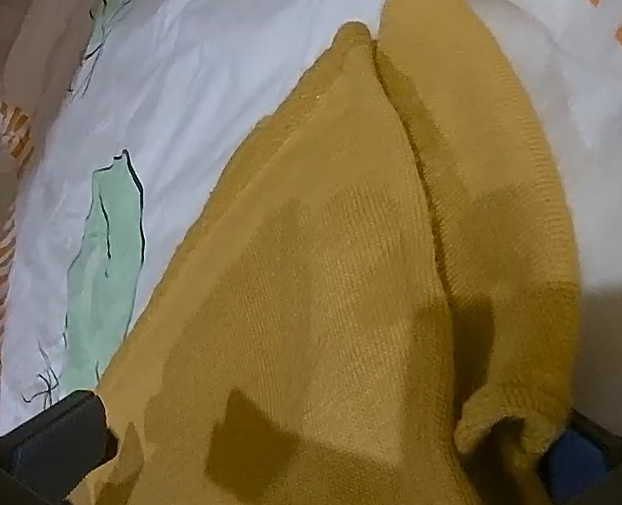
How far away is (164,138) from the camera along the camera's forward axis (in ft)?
1.185

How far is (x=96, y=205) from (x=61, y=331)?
12.0cm

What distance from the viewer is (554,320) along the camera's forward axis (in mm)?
106

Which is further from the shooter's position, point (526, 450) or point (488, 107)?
point (488, 107)

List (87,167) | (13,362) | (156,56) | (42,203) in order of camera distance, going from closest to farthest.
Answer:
(156,56) → (87,167) → (13,362) → (42,203)

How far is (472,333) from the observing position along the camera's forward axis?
0.390 feet

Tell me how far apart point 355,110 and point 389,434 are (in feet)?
0.291

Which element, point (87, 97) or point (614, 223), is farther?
point (87, 97)

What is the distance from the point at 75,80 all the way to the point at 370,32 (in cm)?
68.2

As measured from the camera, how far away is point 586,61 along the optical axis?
12.4 centimetres

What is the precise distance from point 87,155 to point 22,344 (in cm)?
22.3

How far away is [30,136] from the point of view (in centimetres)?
97.9

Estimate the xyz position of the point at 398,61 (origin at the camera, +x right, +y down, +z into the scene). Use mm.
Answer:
(25, -55, 170)

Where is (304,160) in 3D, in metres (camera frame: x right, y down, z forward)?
(-0.002, -0.027, 0.181)

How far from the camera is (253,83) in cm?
27.2

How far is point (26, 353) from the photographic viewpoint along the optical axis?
598mm

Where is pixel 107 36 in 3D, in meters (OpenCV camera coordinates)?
(-0.230, -0.245, 0.648)

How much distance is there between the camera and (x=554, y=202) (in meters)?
0.118

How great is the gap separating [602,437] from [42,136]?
3.077ft

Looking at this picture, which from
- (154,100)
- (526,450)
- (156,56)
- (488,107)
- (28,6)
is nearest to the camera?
(526,450)

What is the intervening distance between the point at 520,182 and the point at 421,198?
2.3 cm

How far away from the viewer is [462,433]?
10.8 cm

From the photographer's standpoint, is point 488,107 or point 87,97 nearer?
point 488,107
